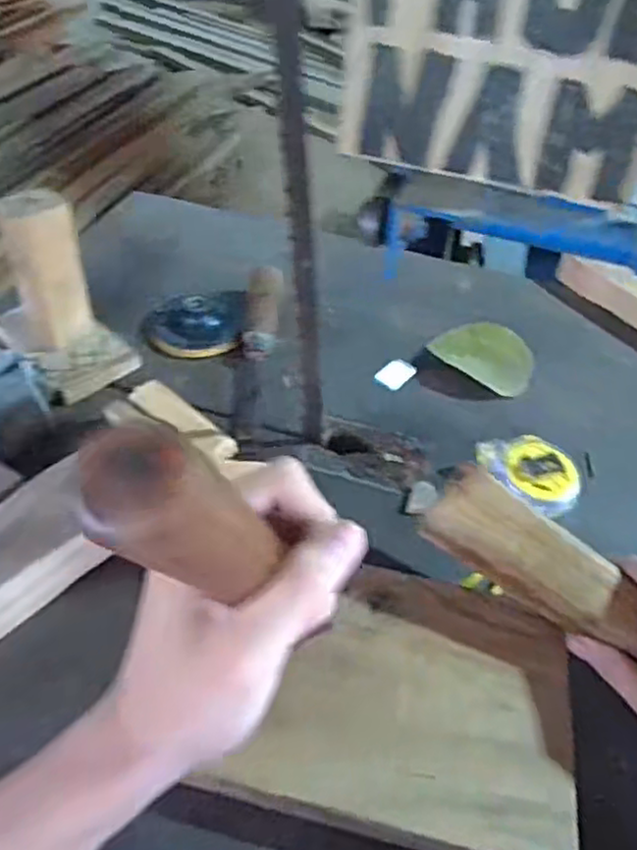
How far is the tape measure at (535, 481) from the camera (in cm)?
54.0
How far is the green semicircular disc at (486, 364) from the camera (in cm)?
66.8
